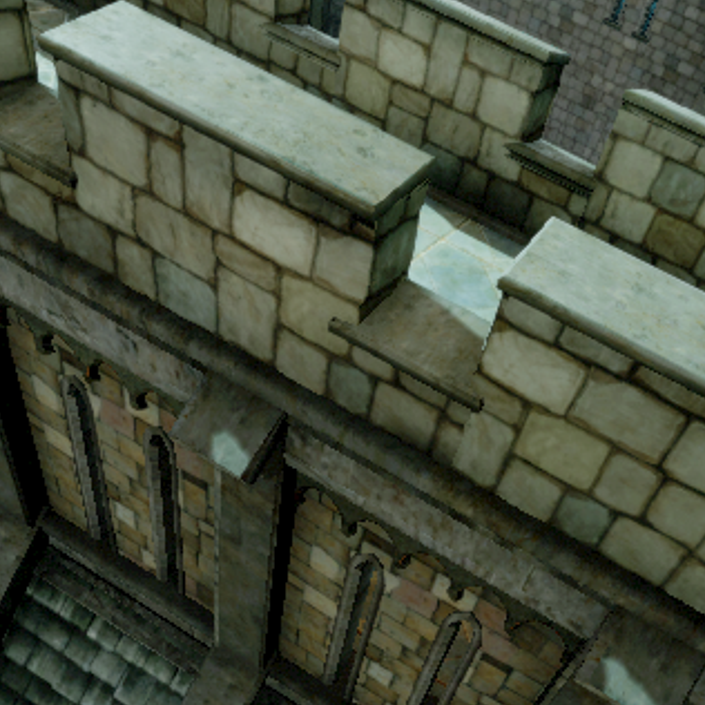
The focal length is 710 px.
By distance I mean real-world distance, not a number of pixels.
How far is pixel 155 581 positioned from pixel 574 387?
244 inches

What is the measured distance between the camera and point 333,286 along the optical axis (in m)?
4.39

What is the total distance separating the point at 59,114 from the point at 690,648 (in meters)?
5.48

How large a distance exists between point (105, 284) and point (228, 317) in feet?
3.22

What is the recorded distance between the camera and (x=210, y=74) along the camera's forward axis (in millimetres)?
4632

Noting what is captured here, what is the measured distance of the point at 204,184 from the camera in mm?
4616

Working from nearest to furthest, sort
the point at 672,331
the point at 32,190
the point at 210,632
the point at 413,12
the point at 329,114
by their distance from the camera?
the point at 672,331 < the point at 329,114 < the point at 32,190 < the point at 413,12 < the point at 210,632

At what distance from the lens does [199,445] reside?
16.7 ft

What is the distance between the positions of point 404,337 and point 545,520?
1434 millimetres

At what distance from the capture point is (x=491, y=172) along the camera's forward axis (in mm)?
7223

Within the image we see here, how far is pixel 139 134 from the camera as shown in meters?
4.73

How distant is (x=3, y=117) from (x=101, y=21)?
115 centimetres

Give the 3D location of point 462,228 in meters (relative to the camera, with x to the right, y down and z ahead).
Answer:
(1.13, -1.16, 7.21)

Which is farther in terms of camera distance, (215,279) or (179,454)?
(179,454)

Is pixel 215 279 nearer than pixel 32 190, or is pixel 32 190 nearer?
pixel 215 279

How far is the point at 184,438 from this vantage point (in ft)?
16.9

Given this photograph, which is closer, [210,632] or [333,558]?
[333,558]

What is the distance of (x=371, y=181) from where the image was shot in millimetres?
4074

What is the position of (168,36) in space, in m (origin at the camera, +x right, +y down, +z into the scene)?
(-1.01, -1.78, 4.86)

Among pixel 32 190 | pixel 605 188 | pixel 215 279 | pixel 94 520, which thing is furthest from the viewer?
pixel 94 520

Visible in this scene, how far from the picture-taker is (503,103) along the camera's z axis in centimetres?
687

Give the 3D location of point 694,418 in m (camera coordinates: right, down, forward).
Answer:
(1.74, 0.33, 3.38)

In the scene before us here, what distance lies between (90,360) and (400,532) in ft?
10.1
